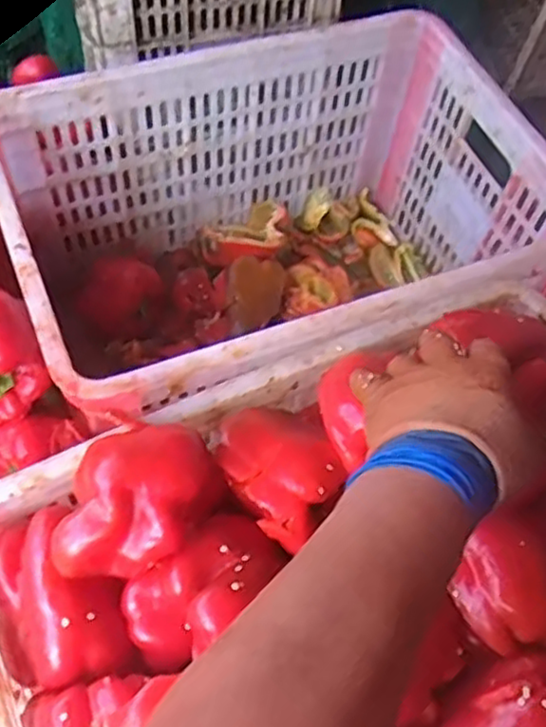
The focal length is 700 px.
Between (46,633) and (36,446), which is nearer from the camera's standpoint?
(46,633)

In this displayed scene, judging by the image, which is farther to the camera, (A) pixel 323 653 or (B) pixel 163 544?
(B) pixel 163 544

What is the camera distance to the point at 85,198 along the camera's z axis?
0.803m

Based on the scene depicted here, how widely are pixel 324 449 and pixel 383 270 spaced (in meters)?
0.473

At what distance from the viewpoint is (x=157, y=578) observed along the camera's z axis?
456 mm

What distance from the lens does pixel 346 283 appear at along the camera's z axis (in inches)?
33.74

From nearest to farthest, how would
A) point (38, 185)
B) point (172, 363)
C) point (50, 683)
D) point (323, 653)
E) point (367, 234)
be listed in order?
point (323, 653) → point (50, 683) → point (172, 363) → point (38, 185) → point (367, 234)

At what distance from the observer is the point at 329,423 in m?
0.501

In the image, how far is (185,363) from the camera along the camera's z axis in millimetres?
536

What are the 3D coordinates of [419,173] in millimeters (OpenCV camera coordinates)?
(183, -237, 885)

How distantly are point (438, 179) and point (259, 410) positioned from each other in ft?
1.498

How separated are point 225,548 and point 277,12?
0.719m

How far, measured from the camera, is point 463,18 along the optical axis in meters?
1.013

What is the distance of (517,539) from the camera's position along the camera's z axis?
1.514 feet

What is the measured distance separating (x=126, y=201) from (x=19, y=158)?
14.0 centimetres

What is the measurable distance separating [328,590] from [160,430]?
23.4cm

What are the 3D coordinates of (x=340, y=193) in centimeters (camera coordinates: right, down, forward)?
(9.3, -23.5, 97.8)

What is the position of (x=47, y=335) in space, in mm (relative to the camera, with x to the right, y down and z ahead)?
(-173, -21, 538)

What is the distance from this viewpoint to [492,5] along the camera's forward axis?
1187 mm

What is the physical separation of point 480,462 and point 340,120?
0.619 meters

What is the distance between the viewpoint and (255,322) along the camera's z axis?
844mm

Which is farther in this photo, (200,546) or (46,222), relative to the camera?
(46,222)

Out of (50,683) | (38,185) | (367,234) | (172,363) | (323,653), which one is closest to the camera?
(323,653)
